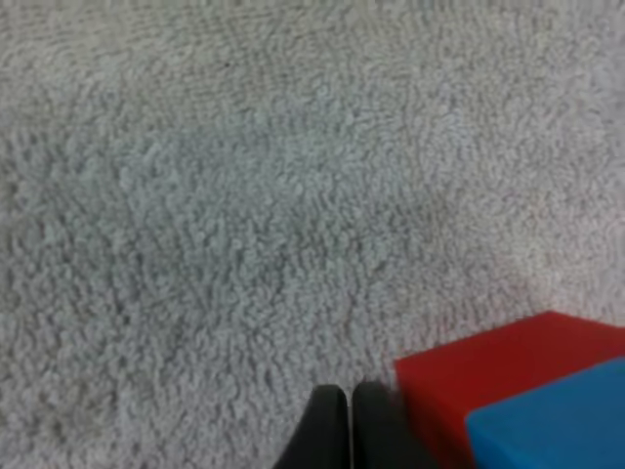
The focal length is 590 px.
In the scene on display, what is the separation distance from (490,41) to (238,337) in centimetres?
8.4

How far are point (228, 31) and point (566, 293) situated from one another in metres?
0.09

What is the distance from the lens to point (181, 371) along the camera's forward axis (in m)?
0.12

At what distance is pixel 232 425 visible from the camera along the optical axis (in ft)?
0.41

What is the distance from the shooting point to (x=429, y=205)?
13.0cm

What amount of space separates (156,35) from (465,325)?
0.09m

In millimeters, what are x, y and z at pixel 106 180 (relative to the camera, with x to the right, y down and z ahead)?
(-43, -13, 119)

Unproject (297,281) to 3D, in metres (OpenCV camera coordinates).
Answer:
(-0.006, 0.008, 0.126)

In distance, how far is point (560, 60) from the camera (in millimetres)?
134

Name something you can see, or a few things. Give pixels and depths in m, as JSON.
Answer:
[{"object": "red cube", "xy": [479, 376], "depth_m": 0.105}, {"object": "blue cube", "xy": [557, 415], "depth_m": 0.090}]

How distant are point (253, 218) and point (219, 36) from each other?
37 millimetres

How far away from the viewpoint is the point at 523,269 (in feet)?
0.44

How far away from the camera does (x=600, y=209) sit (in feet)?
0.45

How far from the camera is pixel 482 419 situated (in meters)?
0.09

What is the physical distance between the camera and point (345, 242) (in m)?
0.13
